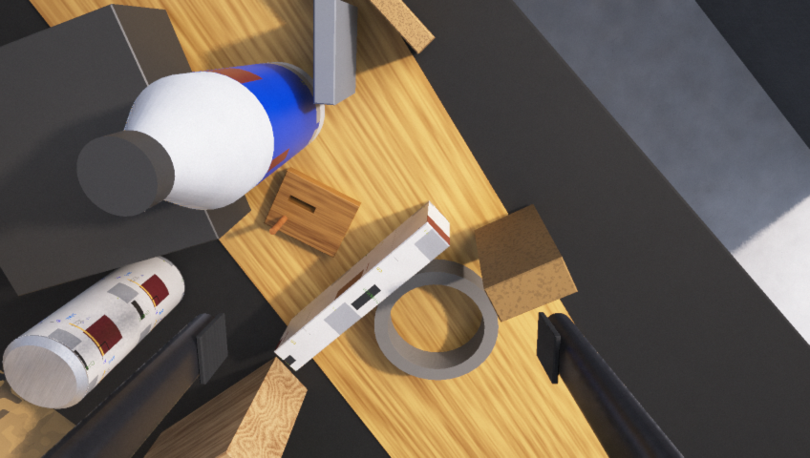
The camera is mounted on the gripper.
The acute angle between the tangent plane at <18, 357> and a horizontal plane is 0 deg.
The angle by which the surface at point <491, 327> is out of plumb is 90 deg.
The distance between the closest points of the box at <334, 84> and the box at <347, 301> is 9.6 cm.
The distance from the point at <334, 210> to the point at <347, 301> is 7.0 cm.
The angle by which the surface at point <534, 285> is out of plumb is 90 deg.
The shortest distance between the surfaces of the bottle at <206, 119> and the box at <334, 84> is 1.2 cm.
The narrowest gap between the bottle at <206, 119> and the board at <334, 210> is 1.2 cm.
